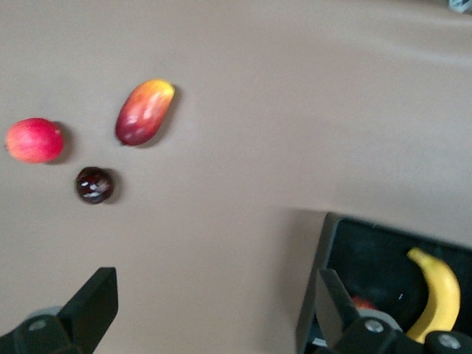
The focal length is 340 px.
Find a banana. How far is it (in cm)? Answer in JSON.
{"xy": [440, 314], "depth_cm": 51.1}
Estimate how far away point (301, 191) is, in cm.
56.1
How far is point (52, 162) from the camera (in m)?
0.586
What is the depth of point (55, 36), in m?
0.583
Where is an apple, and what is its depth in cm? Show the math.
Pixel: (34, 139)
Opposite edges: (34, 118), (34, 163)
Apparent size = 163 - 118 = 45 px
True size: about 7.1 cm
Depth = focal length * true size / apparent size = 340 * 7.1 / 45 = 53.6 cm
